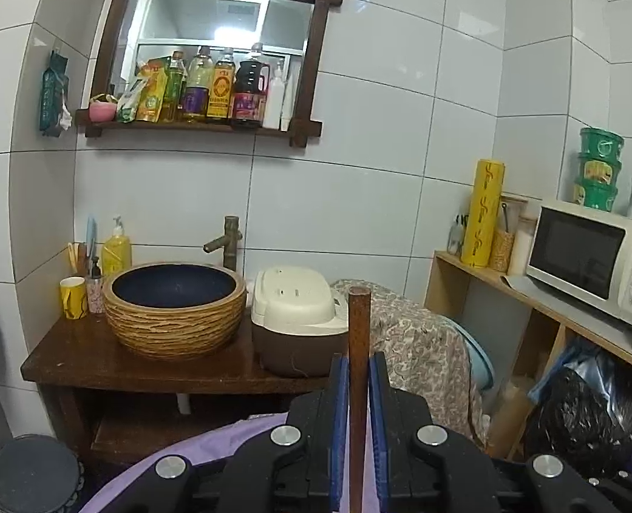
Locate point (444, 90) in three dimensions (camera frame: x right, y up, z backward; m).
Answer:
(0.451, 0.609, -1.198)

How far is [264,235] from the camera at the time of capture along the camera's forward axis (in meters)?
1.200

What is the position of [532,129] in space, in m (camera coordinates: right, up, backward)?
(0.738, 0.455, -1.084)

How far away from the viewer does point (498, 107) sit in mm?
1257

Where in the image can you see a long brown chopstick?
(356, 444)

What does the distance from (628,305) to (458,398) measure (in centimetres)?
54.7

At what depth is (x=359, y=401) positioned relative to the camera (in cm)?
11.6

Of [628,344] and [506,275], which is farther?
[506,275]

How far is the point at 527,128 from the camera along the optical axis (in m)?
1.107

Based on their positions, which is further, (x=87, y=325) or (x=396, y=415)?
(x=87, y=325)

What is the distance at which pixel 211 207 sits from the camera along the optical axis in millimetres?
1134

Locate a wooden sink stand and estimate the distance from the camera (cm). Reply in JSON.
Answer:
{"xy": [146, 365], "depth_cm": 77.8}

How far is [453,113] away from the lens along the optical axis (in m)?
1.229

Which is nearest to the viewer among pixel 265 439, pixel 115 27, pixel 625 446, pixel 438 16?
pixel 265 439

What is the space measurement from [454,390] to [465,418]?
0.373ft

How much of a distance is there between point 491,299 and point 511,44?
1.025 metres

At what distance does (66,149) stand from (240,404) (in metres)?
0.948

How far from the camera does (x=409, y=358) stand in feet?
2.791

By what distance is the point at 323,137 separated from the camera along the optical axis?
1.157 m
